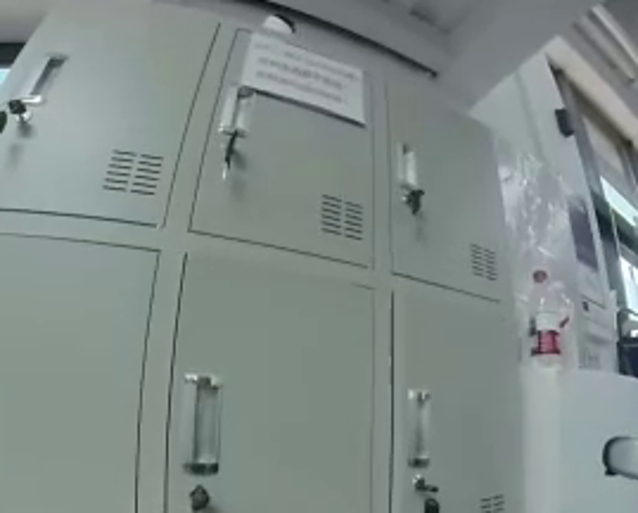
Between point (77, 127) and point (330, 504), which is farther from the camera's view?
point (77, 127)

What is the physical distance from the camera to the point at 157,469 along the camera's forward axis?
323 millimetres

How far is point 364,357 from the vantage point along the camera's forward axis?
18.58 inches

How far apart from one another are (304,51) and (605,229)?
3091 mm

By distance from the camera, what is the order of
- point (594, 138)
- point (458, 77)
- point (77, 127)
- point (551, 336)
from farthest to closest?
point (594, 138), point (458, 77), point (551, 336), point (77, 127)

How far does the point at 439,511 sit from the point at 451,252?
0.43 m

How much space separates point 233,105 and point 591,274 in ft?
6.41

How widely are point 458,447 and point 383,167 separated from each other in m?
0.48

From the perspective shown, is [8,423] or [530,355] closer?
[8,423]

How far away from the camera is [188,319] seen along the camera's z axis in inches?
16.06

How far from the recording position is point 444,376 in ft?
1.68

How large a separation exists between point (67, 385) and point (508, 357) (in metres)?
0.68

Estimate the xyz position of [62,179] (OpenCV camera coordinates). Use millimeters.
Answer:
(-317, -115, 422)

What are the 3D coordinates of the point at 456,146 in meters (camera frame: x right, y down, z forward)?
(0.278, -0.239, 0.745)

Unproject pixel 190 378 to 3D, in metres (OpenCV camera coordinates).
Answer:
(-0.148, 0.131, 0.378)

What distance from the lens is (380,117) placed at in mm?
678

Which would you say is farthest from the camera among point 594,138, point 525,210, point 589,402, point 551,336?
point 594,138

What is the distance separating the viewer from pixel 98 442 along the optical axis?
0.31 metres

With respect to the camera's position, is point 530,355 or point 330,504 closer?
point 330,504

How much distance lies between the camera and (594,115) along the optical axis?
3.70 metres

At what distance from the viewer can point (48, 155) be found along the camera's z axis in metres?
0.43

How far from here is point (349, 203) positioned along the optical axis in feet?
1.86

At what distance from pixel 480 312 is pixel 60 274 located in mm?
625
